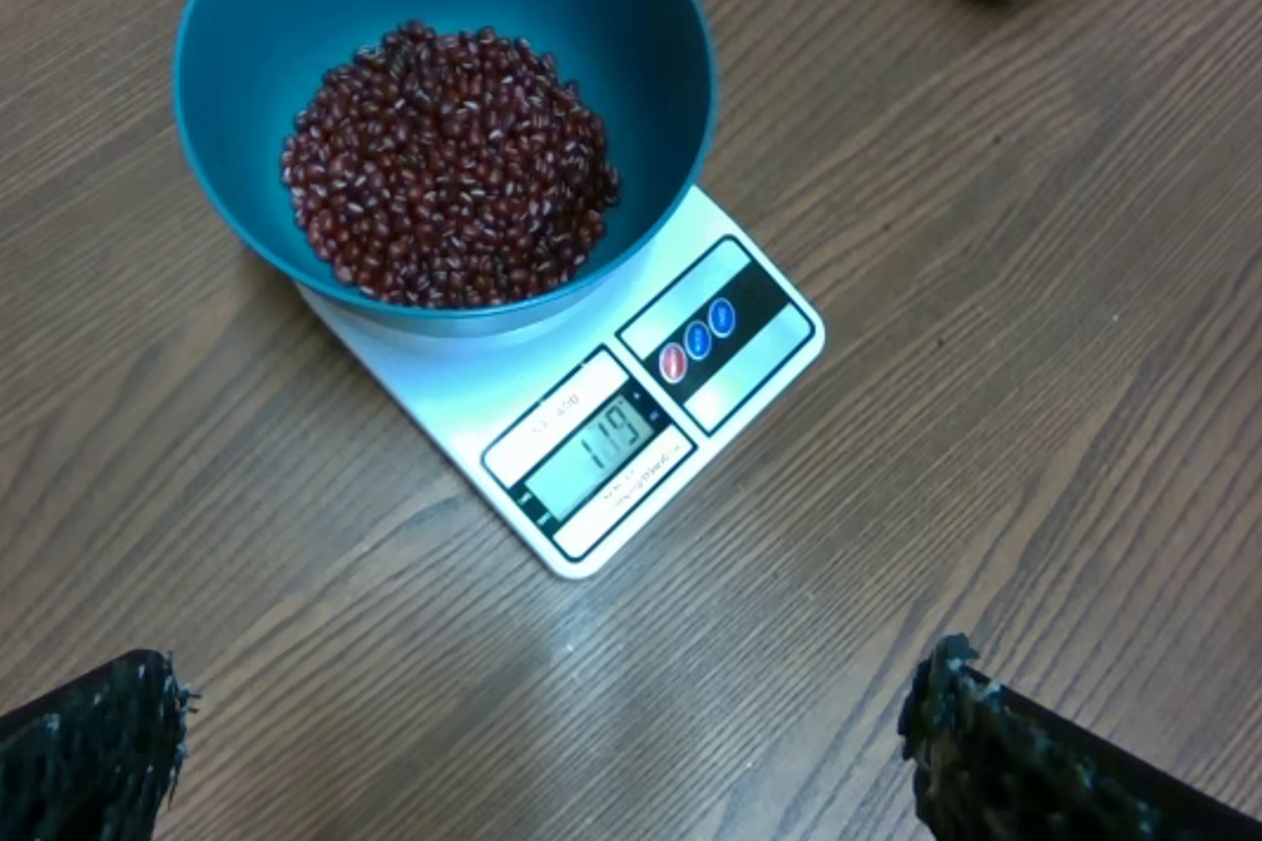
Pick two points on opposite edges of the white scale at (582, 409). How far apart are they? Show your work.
Actual size ≈ 15.1 cm
Edge pixels: (437, 443), (708, 196)
Size in the image = √((708 - 437)² + (443 - 196)²) = 367 px
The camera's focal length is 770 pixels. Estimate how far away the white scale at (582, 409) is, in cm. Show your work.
Depth = focal length · actual size / size in the image = 770 · 15.1 / 367 = 31.7 cm
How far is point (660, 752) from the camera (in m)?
0.29
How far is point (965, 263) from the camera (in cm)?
34.6
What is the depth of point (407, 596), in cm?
29.4
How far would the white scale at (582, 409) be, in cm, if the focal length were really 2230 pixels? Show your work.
Depth = focal length · actual size / size in the image = 2230 · 15.1 / 367 = 91.8 cm
